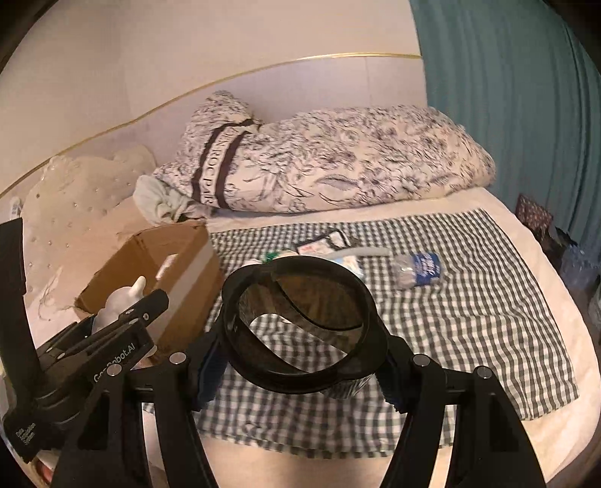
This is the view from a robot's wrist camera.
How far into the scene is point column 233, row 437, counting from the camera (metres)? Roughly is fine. It's roughly 0.22 metres from the lens.
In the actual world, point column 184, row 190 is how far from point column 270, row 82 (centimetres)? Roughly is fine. About 87 centimetres, straight-line.
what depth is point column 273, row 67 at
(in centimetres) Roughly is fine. It's 104 centimetres away.
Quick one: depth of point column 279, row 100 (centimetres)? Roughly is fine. Its depth is about 116 centimetres.
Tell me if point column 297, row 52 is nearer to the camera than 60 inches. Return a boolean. true
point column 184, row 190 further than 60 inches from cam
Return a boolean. false
